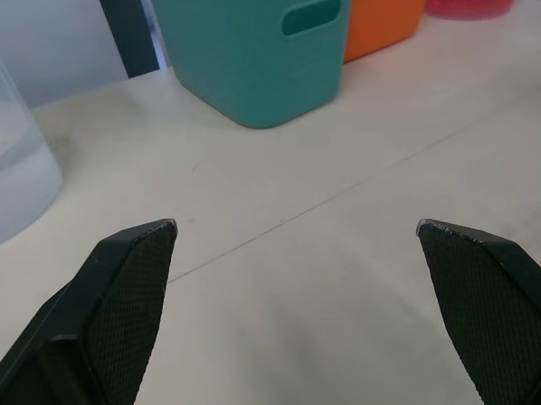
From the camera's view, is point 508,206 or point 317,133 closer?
point 508,206

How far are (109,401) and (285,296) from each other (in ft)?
0.597

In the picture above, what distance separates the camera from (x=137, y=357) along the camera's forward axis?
0.234 ft

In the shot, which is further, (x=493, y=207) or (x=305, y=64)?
(x=305, y=64)

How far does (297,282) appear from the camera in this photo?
24.6 cm

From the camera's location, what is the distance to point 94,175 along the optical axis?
357 millimetres

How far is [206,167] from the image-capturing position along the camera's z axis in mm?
353

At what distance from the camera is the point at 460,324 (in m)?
0.079

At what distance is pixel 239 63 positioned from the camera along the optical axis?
35.4 centimetres

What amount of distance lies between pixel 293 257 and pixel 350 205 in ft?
0.239

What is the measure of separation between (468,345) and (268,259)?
191 mm

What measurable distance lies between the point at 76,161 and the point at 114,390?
0.369 metres

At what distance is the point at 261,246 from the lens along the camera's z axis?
27.2 cm

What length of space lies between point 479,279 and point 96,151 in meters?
0.399

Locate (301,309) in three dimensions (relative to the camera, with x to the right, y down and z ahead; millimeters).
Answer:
(20, 69, 229)

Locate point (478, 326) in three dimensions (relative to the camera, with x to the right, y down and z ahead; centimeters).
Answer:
(4.3, 2.6, 7.4)

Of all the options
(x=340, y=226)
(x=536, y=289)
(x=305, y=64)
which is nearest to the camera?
(x=536, y=289)

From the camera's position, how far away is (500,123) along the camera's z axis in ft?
1.248

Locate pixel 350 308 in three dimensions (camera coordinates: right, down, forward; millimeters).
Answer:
(51, 68, 227)

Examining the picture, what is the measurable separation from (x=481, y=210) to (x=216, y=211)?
216 millimetres

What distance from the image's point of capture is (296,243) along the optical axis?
27.3 centimetres

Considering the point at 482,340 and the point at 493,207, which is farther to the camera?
the point at 493,207

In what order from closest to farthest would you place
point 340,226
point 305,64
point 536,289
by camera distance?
point 536,289 → point 340,226 → point 305,64
